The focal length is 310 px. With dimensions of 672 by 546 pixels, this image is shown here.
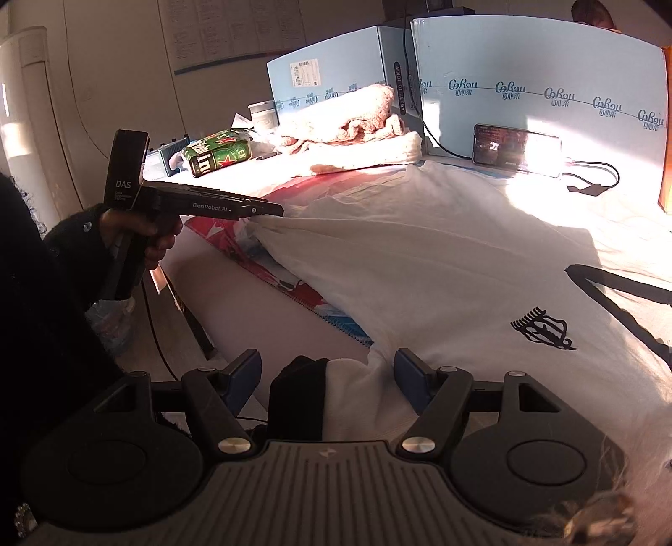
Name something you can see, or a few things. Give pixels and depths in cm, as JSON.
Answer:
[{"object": "small black crest", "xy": [544, 330], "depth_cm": 16.0}, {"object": "green carton", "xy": [219, 153], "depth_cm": 74.8}]

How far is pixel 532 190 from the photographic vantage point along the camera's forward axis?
31.6 centimetres

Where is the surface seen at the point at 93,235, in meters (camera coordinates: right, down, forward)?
(-0.229, -0.044, 0.247)

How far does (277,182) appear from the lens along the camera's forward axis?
53.0cm

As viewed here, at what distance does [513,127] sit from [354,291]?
1.454 ft

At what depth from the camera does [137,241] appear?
0.912 feet

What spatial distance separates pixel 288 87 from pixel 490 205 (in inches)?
28.45

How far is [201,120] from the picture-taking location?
191.5cm

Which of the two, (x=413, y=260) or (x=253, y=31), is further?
(x=253, y=31)

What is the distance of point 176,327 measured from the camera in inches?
54.86

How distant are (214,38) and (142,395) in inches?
99.85

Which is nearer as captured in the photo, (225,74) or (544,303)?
(544,303)

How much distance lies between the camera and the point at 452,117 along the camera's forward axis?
0.484 meters

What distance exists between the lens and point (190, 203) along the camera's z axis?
264 millimetres

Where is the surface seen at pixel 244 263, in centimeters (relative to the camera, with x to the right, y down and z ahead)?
(-7.8, -1.6, 30.1)

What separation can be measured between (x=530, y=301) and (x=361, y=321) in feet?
0.396

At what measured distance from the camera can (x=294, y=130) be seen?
1.567ft

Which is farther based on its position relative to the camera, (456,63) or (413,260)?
(456,63)
